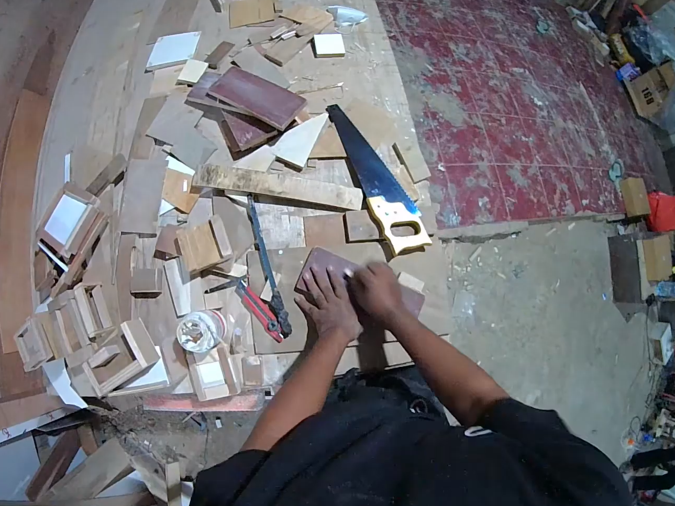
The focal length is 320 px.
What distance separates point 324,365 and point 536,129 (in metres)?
1.82

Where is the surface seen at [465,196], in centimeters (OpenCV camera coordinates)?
(60.2, -27.6, 142.4)

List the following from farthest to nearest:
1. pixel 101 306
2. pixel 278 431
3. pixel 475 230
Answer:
pixel 475 230 > pixel 101 306 > pixel 278 431

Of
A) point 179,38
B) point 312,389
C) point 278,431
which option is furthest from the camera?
point 179,38

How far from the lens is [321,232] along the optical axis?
728mm

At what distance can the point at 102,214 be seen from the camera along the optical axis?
582 mm

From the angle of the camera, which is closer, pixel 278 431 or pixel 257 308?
pixel 278 431

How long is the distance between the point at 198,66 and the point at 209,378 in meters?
0.94

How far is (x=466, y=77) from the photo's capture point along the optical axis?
1.52m

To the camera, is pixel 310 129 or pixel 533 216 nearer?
pixel 310 129

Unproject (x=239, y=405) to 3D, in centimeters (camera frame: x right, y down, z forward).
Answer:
(-24.7, 38.0, 71.9)

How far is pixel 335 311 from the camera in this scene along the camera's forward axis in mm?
640

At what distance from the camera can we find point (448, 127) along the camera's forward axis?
1.48m

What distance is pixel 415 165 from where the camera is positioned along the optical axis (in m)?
0.77

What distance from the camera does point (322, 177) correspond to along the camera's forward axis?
0.74m

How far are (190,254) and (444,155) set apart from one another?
1254 millimetres

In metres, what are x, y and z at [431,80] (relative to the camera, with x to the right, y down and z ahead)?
(0.501, -0.938, 1.504)

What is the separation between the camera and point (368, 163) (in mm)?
744

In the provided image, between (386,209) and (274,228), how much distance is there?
255mm

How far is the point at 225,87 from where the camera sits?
2.188 ft

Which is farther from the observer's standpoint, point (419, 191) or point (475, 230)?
point (475, 230)

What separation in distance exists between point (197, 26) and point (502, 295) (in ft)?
5.84

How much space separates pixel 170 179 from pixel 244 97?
0.854 ft
